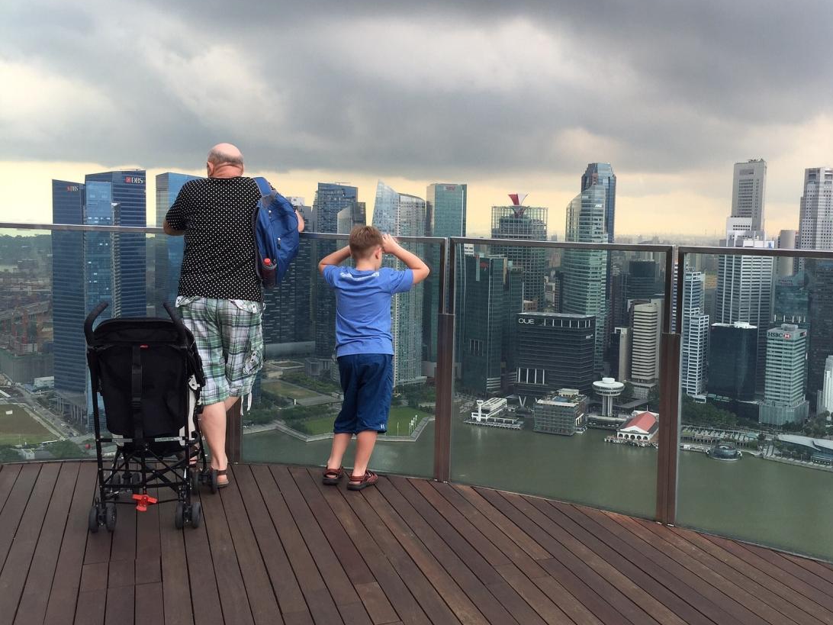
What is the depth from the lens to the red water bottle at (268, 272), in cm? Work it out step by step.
Opposite edges: (267, 257), (268, 288)
Physical size parallel to the image plane ≈ 13.7 cm
Size in pixels = √((268 - 267)² + (288 - 257)²) = 31 px
Focal length ≈ 800 px
Depth = focal length × physical size / size in pixels = 800 × 13.7 / 31 = 353.5 cm
